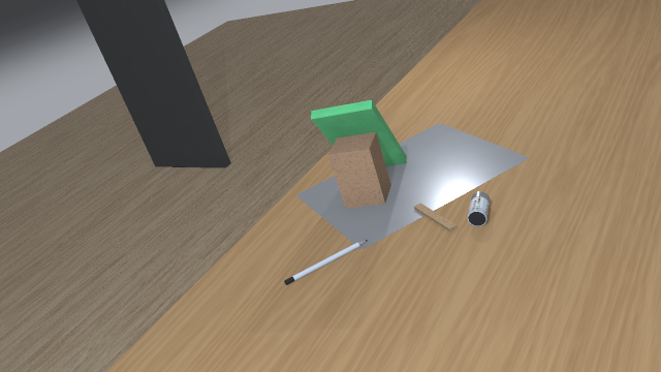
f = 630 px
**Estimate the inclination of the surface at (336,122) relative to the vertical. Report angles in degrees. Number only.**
35

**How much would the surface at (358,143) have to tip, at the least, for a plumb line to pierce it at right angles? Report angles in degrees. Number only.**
0

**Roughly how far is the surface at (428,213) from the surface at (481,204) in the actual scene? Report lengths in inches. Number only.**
3

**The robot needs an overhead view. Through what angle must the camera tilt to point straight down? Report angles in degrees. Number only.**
63

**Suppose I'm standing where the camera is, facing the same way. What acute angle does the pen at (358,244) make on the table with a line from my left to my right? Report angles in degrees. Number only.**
25

